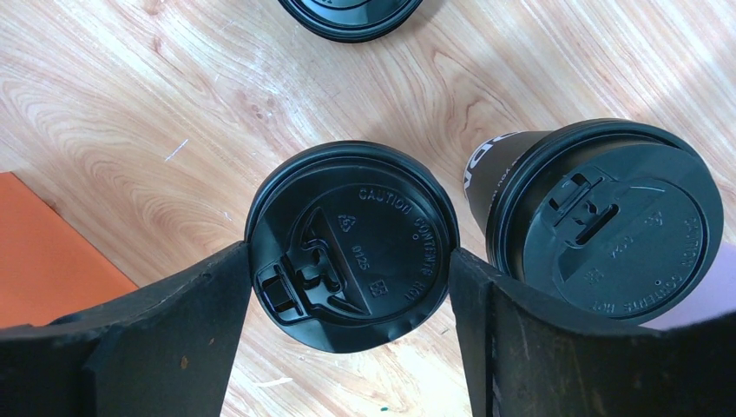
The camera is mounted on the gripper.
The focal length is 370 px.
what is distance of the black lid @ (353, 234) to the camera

13.8 centimeters or so.

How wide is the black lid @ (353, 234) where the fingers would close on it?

I'd estimate 8.0 centimeters.

